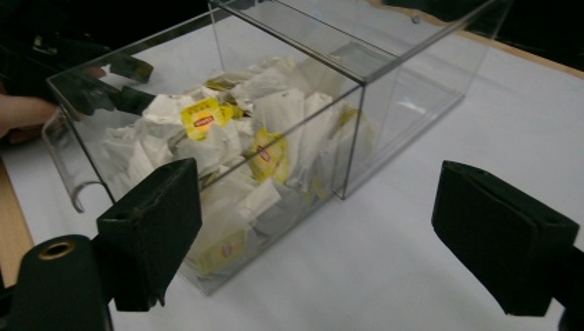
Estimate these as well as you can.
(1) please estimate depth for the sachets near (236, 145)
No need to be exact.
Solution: Roughly 18 centimetres.
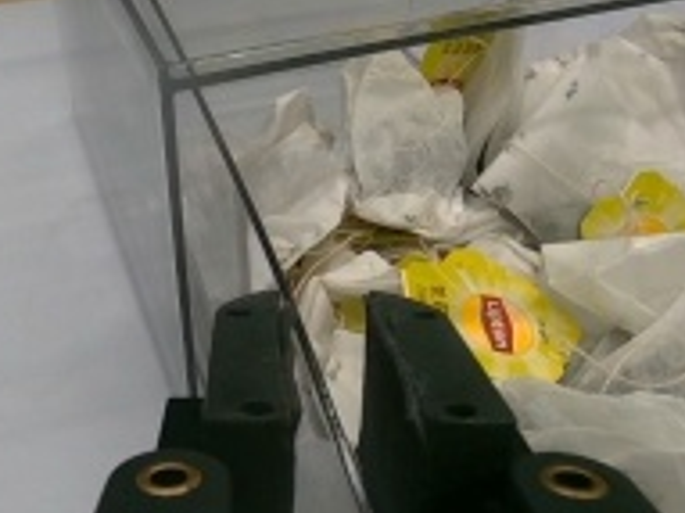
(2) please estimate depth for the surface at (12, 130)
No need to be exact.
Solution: Roughly 31 centimetres.
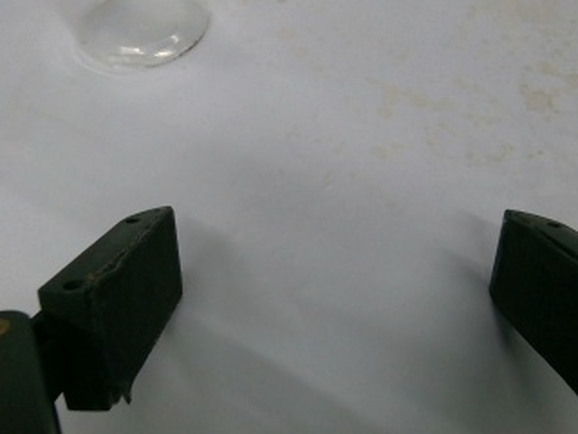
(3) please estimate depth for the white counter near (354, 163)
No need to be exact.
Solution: Roughly 12 centimetres.
